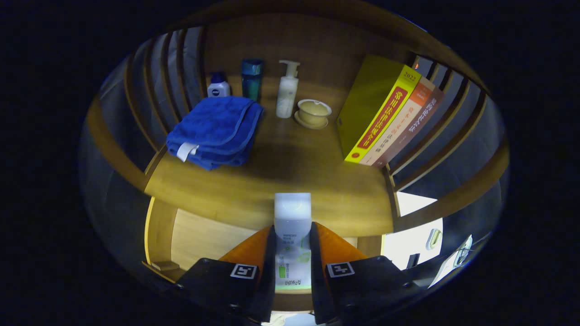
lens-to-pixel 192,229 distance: 33 cm
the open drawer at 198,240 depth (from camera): 31 cm
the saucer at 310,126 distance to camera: 42 cm
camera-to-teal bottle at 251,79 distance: 34 cm
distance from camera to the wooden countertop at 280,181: 34 cm
